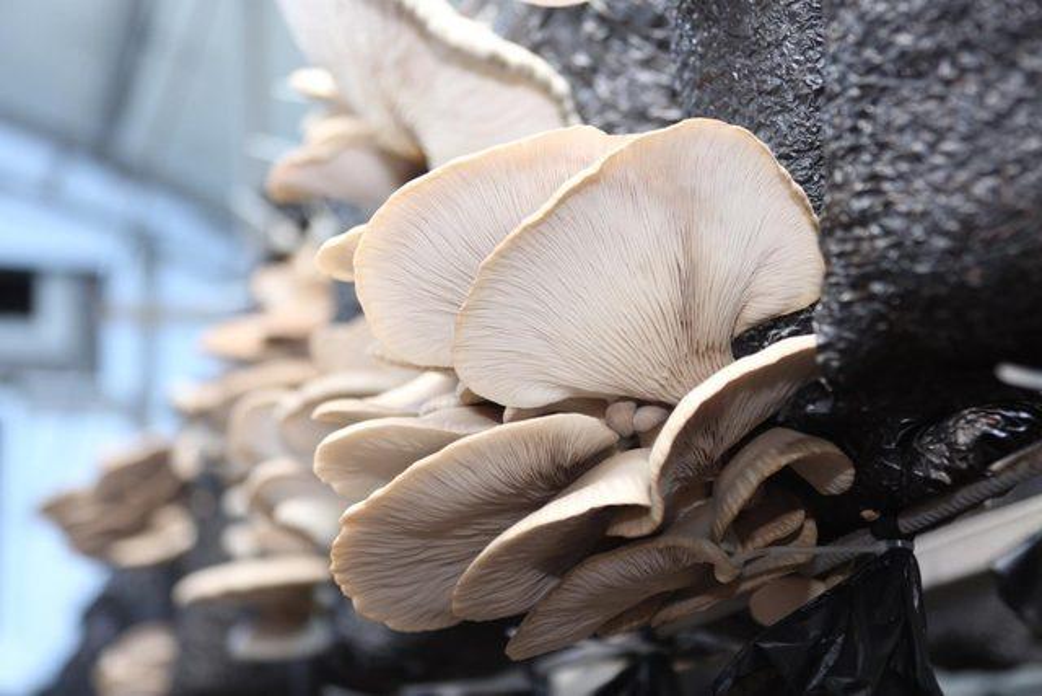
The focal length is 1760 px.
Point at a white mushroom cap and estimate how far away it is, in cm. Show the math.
Position in the image: (642, 273)
Edge pixels: (459, 370), (798, 188)
Span in the image = sqrt((798 - 459)^2 + (370 - 188)^2) = 385 px
Physical span ≈ 10.5 cm
Depth = focal length * physical span / span in the image = 1760 * 10.5 / 385 = 48.0 cm
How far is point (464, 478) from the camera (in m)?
0.489
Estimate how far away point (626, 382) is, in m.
0.502
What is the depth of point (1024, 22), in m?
0.419
